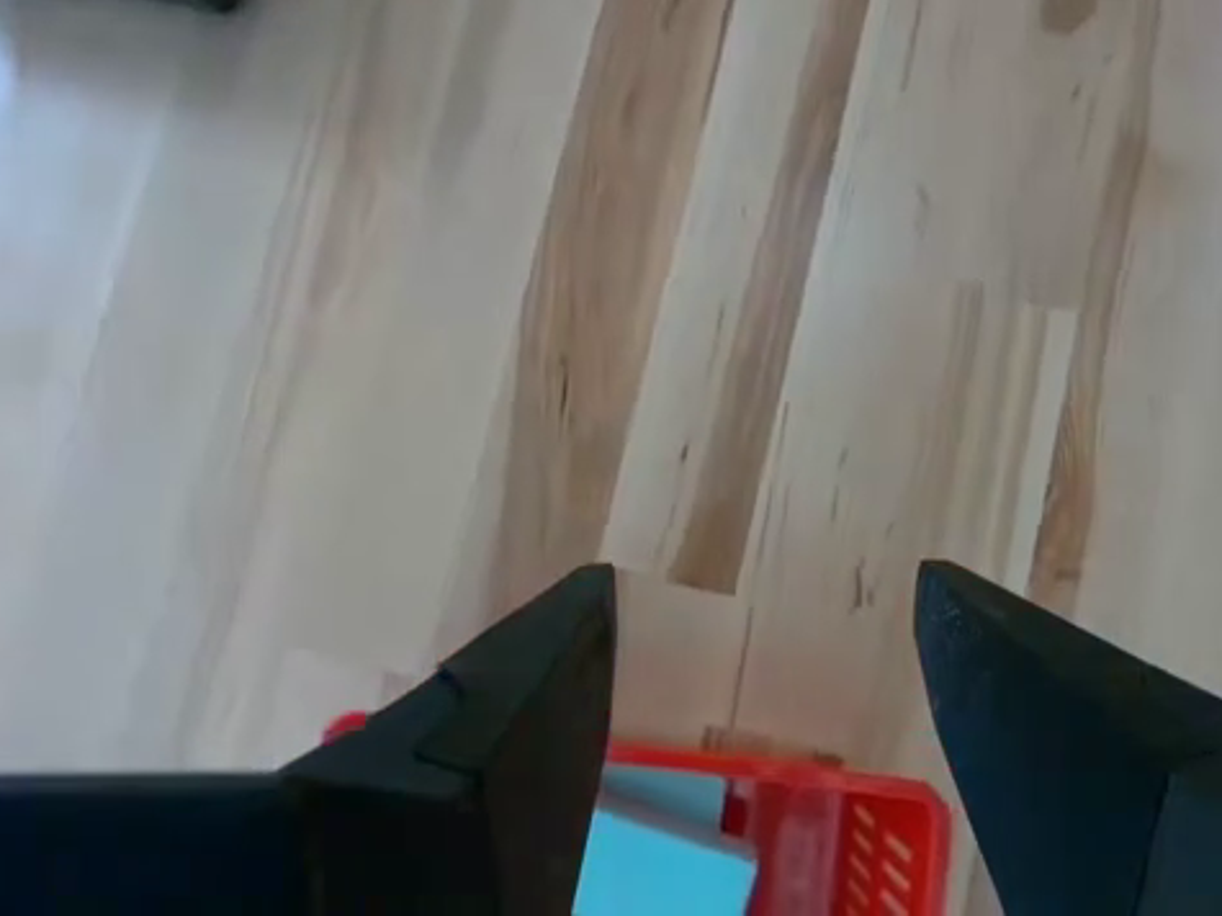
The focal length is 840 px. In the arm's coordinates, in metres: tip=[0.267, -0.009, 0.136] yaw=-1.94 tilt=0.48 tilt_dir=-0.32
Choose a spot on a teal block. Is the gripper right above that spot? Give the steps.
Teal block: pixel (657, 855)
Where the gripper would land: (747, 588)
Error right in the image: about -0.025 m
Error up in the image: about -0.071 m
Image right, in the arm's axes = (cos(yaw), sin(yaw)) = (cos(-1.94), sin(-1.94)) = (-0.361, -0.933)
Image up, in the arm's axes = (-sin(yaw), cos(yaw)) = (0.933, -0.361)
Move = error right * image right + error up * image up = -0.025 * (-0.361, -0.933) + (-0.071) * (0.933, -0.361) = (-0.057, 0.049) m
Goal = tip + move = (0.267, -0.009) + (-0.057, 0.049) = (0.210, 0.040) m
Length of the move = sqrt((-0.057)^2 + 0.049^2) = 0.075 m
Lined up (within 0.02 m)? 0.075 >= 0.02, so no
